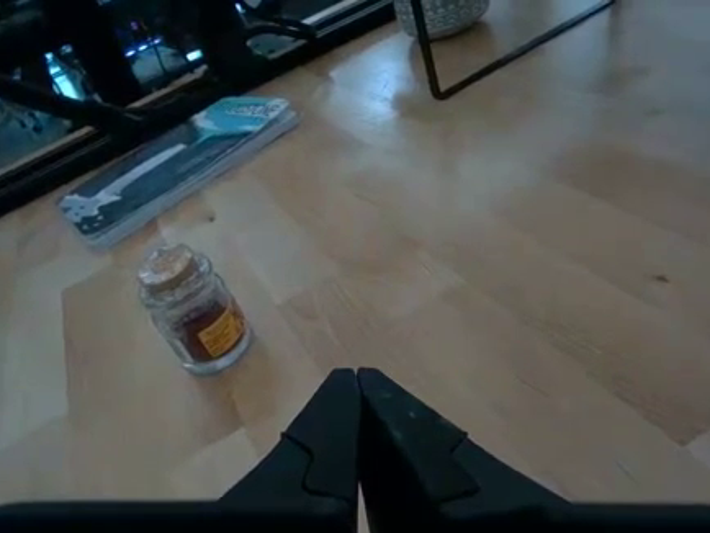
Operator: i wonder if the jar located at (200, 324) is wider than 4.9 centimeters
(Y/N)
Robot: N
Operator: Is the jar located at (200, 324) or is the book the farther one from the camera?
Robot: book
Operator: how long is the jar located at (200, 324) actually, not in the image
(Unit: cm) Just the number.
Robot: 6.7
